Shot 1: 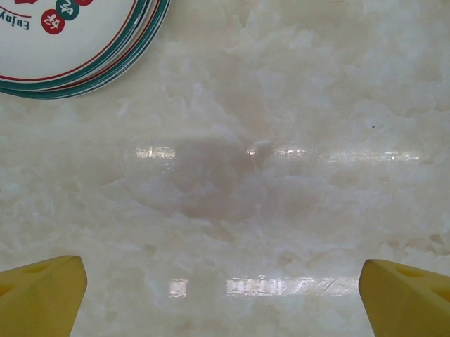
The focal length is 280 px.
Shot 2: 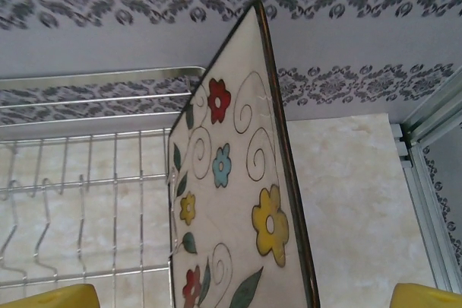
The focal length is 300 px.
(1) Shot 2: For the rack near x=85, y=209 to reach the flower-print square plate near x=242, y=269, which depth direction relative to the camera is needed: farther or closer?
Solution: Closer
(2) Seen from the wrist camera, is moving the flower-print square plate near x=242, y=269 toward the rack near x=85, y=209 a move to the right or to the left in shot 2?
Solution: Left
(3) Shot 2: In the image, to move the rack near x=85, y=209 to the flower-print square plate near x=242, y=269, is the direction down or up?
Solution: Down
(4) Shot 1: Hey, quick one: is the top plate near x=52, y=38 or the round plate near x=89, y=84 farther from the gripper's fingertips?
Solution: The top plate
